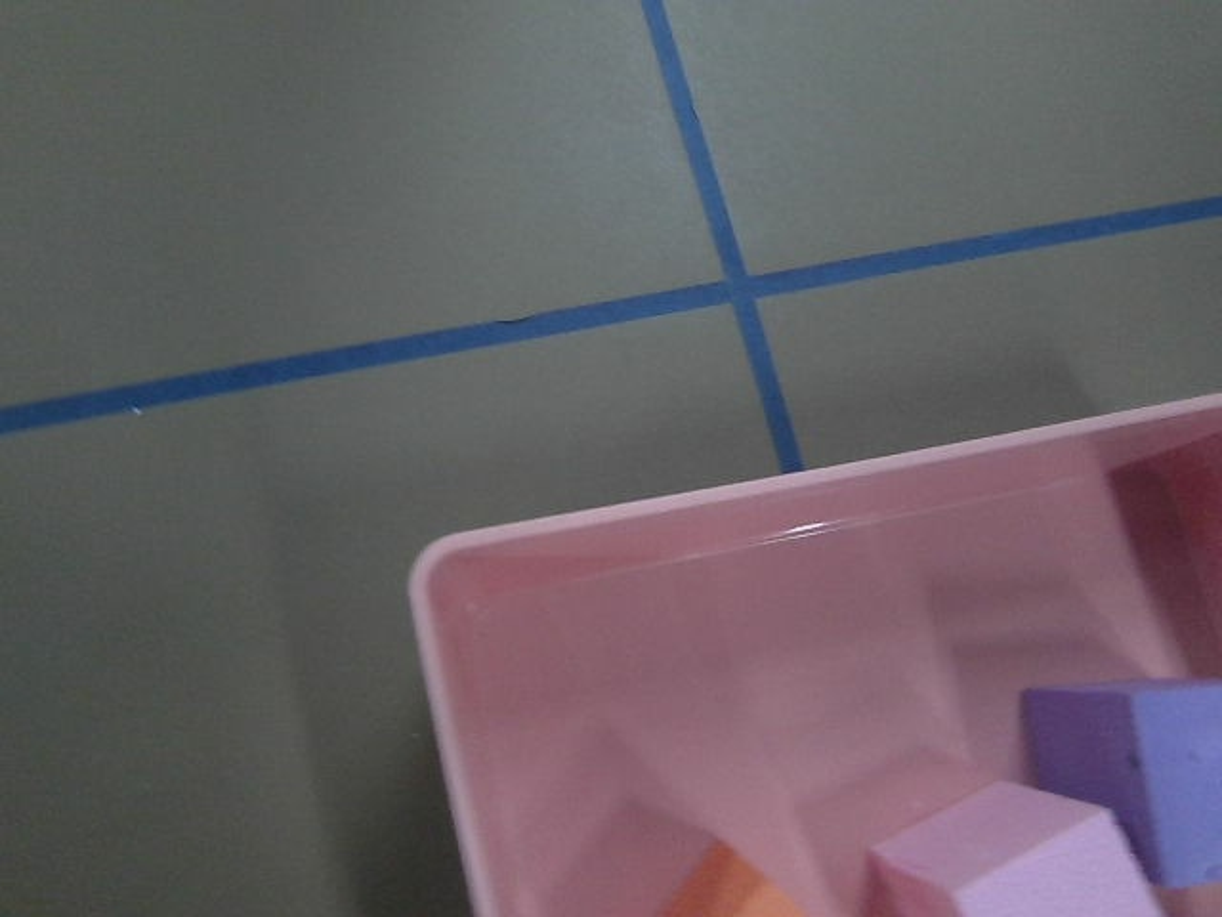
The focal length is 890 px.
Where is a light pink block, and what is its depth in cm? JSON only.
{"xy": [1012, 851], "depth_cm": 27.9}
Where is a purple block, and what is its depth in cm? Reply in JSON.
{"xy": [1127, 746], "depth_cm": 29.5}
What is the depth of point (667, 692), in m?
0.333
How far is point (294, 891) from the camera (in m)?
0.314
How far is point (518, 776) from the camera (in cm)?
32.2
